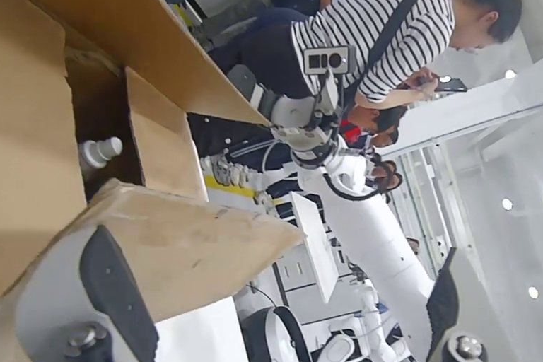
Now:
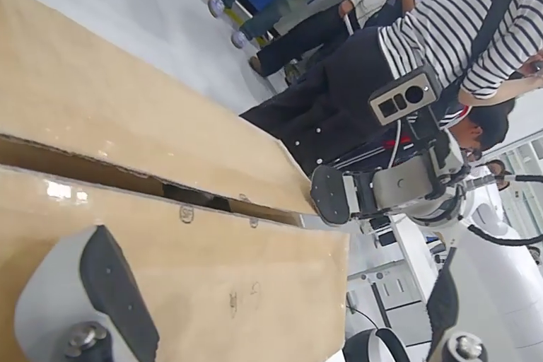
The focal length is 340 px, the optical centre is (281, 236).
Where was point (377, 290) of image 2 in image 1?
[278, 271]
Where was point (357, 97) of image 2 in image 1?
[267, 84]
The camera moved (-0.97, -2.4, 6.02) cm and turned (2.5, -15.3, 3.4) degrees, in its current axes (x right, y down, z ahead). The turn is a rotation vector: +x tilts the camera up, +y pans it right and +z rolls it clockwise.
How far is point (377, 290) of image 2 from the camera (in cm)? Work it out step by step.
In image 1: (278, 271)
Lens distortion: small
Without the rotation = (278, 271) rotated by (-2.5, 15.3, -3.4) degrees = (374, 285)
Parallax in y = 285 − 290 = -5 px, too small to triangulate
Estimated depth ≈ 306.2 cm
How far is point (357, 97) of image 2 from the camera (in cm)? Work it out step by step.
In image 1: (267, 84)
Lens distortion: small
Without the rotation = (267, 84) rotated by (-2.5, 15.3, -3.4) degrees = (350, 97)
Parallax in x = 350 − 357 = -7 px, too small to triangulate
Estimated depth ≈ 93.8 cm
